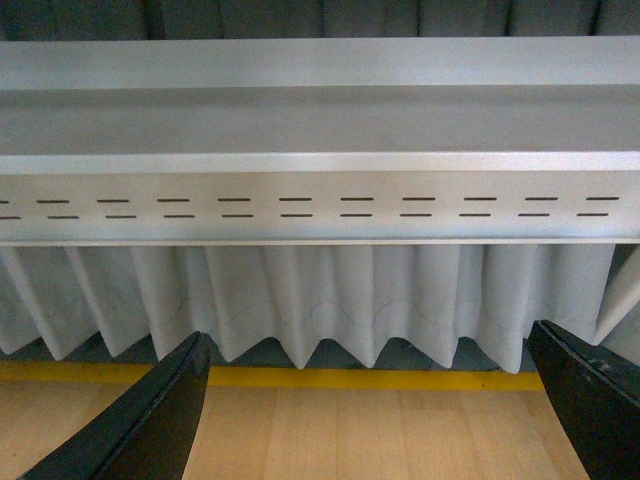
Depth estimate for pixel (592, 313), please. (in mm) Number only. 704
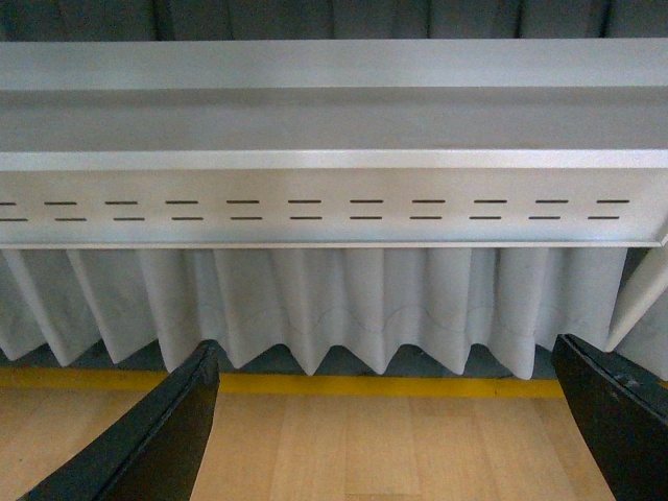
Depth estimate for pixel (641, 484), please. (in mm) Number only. 74
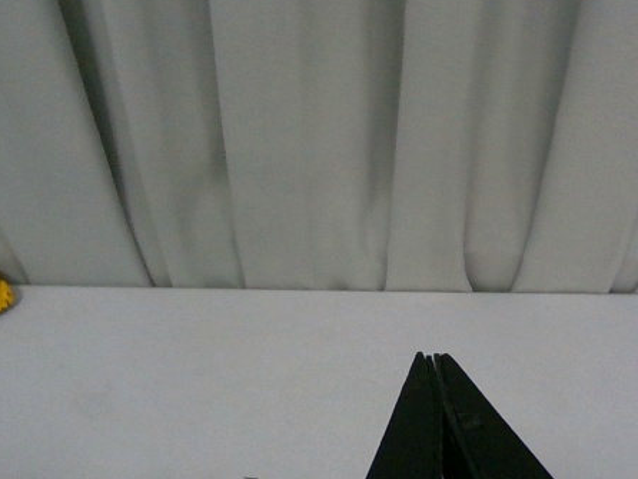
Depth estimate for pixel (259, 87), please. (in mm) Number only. 441
